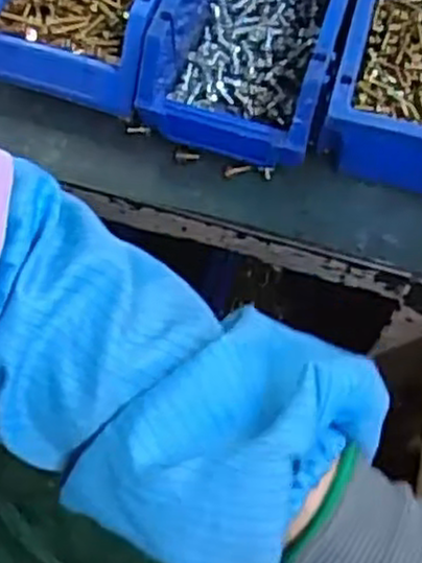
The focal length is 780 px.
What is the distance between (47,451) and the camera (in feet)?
1.107

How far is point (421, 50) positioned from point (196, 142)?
156 mm

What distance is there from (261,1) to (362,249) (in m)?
0.186

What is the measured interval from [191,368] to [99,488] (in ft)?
0.182

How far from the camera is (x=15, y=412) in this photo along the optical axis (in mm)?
322

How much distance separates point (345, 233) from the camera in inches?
17.61

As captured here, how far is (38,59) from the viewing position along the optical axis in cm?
45.5

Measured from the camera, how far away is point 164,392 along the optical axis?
0.305 metres

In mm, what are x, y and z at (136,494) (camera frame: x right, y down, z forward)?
(-26, 73, 289)

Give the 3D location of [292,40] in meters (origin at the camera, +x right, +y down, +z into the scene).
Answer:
(0.053, -0.156, 0.487)

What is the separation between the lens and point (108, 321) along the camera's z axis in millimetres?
314

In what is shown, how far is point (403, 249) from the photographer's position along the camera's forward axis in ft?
1.473

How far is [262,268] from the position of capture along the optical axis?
0.488m

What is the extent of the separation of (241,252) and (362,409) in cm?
17.0

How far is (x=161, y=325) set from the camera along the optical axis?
0.323m

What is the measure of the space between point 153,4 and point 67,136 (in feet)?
0.327

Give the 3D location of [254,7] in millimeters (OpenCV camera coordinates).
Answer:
(29, -182, 499)
